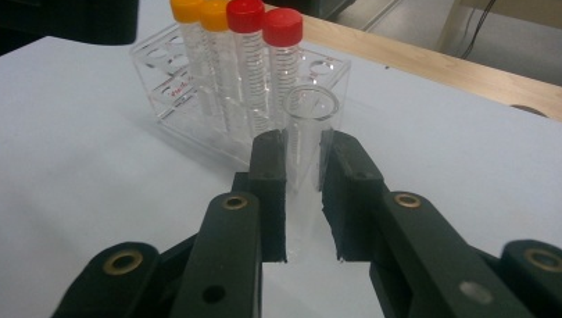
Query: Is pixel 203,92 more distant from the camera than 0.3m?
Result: No.
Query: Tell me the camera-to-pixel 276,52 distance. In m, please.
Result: ~0.156m.
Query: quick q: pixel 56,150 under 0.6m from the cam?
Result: Yes.
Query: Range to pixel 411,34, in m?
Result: ~1.767m.
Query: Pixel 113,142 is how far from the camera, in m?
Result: ~0.272m.
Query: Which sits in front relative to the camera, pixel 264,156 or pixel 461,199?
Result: Pixel 264,156.
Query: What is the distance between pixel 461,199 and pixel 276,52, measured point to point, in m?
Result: ~0.180m.
